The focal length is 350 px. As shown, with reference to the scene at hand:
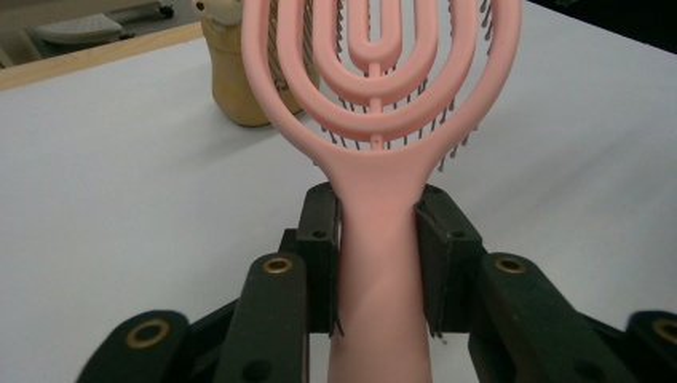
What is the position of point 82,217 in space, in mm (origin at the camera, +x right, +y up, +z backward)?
(-159, -16, -213)

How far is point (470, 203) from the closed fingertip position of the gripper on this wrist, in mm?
129

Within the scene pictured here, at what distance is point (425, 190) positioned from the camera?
0.087 meters

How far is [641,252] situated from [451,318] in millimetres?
196

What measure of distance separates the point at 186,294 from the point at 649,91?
0.398 meters

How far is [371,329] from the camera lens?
74 millimetres

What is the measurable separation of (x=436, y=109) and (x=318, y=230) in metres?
0.038

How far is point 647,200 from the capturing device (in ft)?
0.722

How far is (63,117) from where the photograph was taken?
0.280m

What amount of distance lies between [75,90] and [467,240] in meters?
0.369

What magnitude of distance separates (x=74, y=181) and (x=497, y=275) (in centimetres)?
27.1

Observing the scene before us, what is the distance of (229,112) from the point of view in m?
0.261

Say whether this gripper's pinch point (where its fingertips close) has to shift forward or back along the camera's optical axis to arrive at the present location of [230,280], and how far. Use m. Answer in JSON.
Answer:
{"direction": "forward", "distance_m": 0.072}

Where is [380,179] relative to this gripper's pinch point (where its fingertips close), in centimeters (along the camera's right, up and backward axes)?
(0.0, 1.0, 3.2)

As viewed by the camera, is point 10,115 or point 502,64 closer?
point 502,64

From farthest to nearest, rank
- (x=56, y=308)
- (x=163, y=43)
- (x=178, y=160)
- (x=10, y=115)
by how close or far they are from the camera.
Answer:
(x=163, y=43) > (x=10, y=115) > (x=178, y=160) > (x=56, y=308)

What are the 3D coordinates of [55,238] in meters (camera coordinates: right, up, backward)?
(-0.168, -0.028, -0.203)

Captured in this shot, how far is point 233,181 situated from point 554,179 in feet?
0.711

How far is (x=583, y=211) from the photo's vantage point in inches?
8.45

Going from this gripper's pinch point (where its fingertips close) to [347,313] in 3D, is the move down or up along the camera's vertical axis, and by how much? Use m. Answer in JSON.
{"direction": "down", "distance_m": 0.019}

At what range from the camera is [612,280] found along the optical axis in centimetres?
18.4

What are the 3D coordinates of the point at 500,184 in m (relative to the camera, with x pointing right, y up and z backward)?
(0.108, 0.005, -0.231)

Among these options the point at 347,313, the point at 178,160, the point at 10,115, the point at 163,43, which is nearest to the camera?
the point at 347,313

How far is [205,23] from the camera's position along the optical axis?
222 millimetres

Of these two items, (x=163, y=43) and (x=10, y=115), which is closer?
(x=10, y=115)

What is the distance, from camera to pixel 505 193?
8.86 inches

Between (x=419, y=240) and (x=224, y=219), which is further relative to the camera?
(x=224, y=219)
